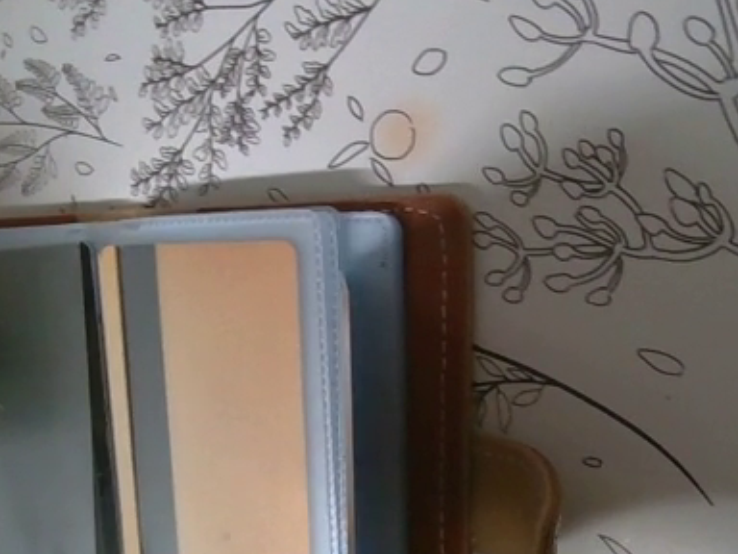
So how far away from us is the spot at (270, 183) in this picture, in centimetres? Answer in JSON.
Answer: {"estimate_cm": 15.1}
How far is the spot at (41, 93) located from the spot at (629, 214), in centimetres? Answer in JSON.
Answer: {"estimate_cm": 14.7}
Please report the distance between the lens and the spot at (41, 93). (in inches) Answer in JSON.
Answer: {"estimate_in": 7.4}
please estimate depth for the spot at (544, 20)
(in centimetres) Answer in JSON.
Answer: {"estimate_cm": 11.9}
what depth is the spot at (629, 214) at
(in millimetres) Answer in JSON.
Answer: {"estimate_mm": 114}
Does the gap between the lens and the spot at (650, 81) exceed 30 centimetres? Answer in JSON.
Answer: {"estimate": false}
